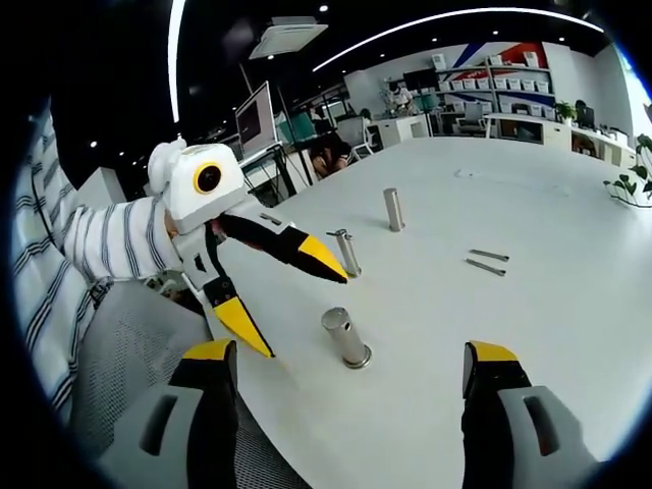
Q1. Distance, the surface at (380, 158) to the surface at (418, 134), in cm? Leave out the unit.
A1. 326.4

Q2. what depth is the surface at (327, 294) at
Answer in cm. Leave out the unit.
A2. 26.0

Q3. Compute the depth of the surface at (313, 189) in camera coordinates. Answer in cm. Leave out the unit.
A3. 66.1

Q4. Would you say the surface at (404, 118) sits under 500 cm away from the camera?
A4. yep

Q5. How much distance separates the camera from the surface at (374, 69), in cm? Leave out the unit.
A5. 416.3

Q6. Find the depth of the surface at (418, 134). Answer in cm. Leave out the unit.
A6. 328.9

